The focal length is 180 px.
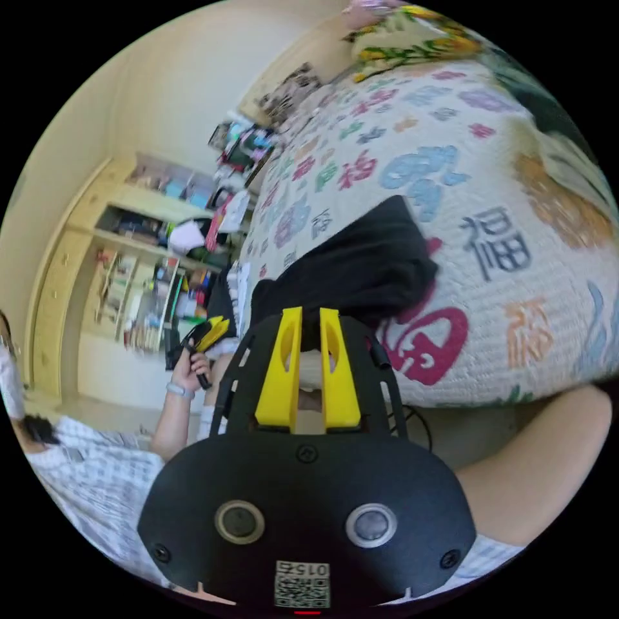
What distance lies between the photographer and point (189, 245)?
1367mm

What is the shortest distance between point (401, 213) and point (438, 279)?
10.4 centimetres

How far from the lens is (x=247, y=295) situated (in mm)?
611

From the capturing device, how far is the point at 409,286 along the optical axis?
179 millimetres

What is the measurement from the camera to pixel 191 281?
1.95 m

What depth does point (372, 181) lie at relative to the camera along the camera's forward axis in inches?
10.39

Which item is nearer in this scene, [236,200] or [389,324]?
[389,324]

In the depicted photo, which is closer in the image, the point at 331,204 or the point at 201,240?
the point at 331,204

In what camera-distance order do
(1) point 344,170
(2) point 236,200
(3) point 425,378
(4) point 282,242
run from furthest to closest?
(2) point 236,200 > (4) point 282,242 > (1) point 344,170 > (3) point 425,378

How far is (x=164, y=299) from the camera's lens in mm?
1702

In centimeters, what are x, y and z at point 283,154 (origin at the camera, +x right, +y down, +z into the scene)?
(-17.7, -103.4, 89.1)

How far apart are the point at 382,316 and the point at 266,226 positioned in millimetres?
607

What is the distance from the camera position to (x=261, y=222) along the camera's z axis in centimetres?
71.0

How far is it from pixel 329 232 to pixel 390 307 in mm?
212

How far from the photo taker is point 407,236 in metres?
0.19

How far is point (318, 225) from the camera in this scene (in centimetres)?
36.6

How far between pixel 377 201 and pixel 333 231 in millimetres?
100

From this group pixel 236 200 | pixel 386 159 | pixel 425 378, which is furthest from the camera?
pixel 236 200

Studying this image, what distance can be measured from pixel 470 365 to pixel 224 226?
1508mm

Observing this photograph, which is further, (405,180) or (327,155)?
(327,155)

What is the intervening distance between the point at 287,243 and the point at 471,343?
0.45m

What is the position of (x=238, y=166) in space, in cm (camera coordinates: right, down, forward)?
(-77.0, -158.6, 146.7)

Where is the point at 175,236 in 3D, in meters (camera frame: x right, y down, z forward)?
(-1.271, -0.741, 1.335)
